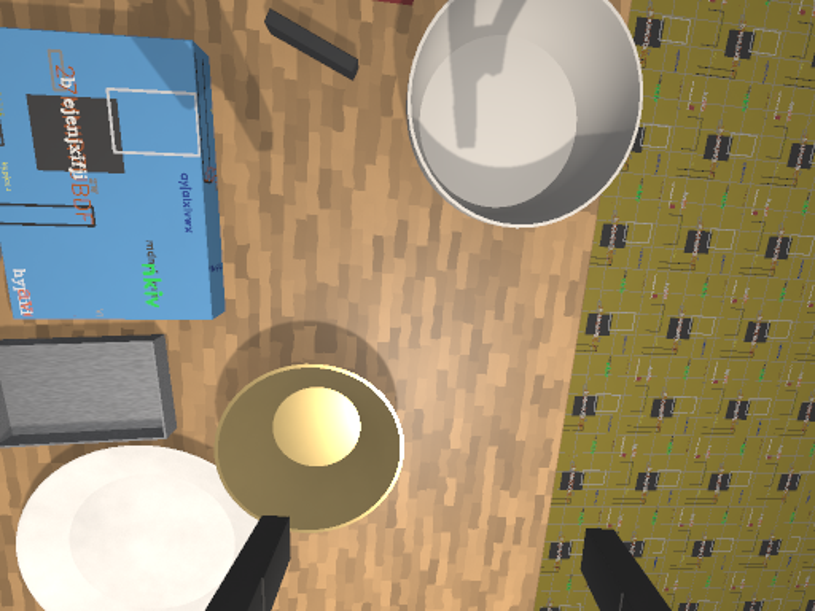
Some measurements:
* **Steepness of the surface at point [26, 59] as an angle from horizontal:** 0 degrees
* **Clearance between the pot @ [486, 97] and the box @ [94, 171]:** 136 millimeters
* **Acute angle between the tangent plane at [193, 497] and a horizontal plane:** 0 degrees
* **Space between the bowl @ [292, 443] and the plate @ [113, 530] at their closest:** 19 millimeters
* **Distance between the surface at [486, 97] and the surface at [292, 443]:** 316 millimeters
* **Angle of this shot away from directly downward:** 13 degrees
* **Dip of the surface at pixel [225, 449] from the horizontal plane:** 49 degrees
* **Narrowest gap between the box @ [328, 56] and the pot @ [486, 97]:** 41 millimeters
